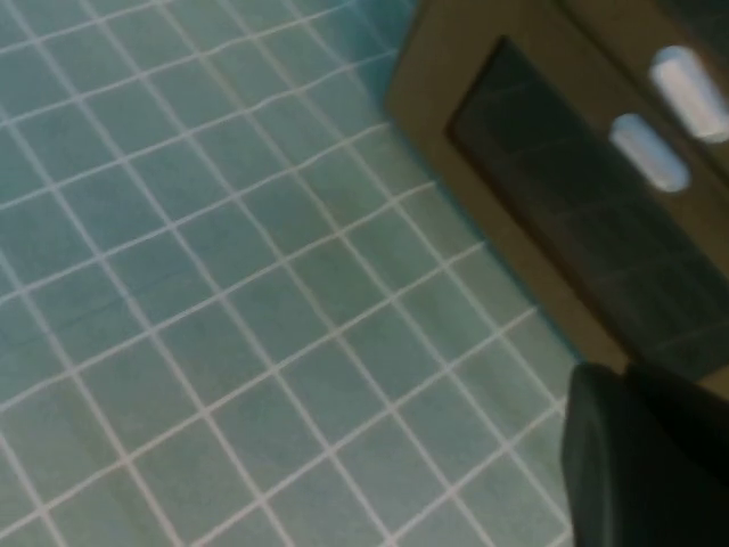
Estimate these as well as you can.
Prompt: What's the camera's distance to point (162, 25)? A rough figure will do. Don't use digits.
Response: four hundred thirty-three millimetres

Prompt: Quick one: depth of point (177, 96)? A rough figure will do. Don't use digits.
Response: four hundred eleven millimetres

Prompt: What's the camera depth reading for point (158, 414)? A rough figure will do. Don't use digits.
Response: three hundred twenty-five millimetres

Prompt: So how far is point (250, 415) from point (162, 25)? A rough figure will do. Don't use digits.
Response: two hundred fifty-five millimetres

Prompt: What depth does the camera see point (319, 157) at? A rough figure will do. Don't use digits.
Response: four hundred fifteen millimetres

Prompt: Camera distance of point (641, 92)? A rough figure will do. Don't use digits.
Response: two hundred ninety-one millimetres

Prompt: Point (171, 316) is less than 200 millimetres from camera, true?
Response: no

